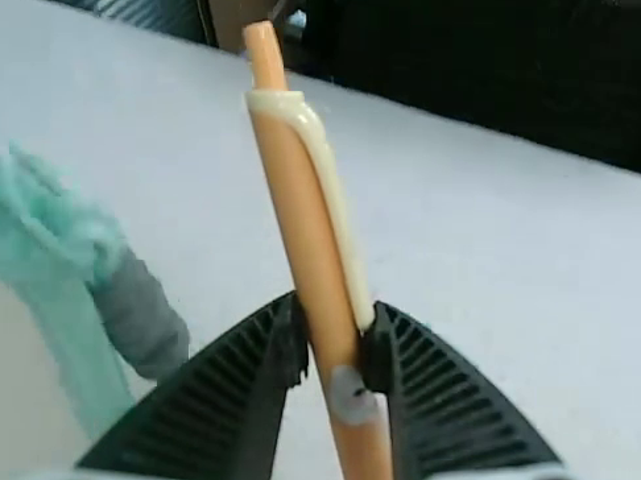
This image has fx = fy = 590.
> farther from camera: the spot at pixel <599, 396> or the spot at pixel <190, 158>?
The spot at pixel <190, 158> sits farther back.
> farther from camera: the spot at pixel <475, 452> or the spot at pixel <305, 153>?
The spot at pixel <305, 153> sits farther back.
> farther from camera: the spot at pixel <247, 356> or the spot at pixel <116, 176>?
The spot at pixel <116, 176> sits farther back.
